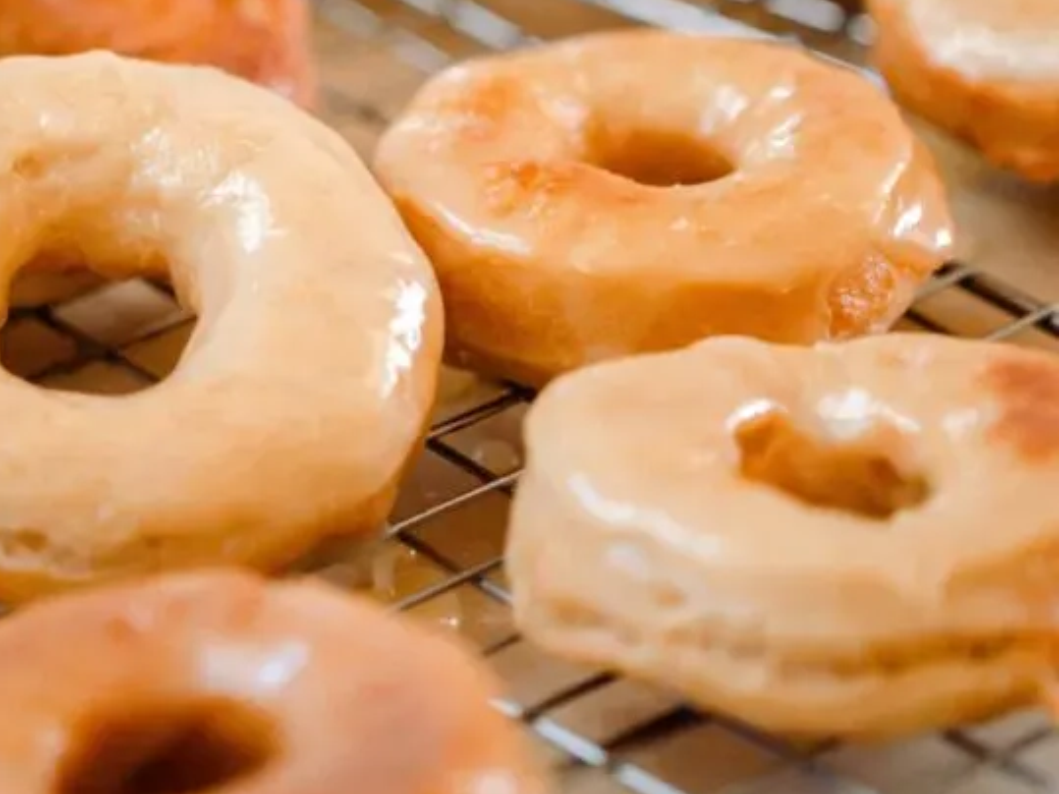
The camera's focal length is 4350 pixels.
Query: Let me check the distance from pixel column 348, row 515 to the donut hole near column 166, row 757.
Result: 5.5 centimetres
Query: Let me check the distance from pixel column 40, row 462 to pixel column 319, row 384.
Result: 4.0 centimetres
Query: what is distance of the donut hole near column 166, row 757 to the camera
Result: 53.8 centimetres
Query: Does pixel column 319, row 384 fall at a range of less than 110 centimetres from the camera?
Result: Yes
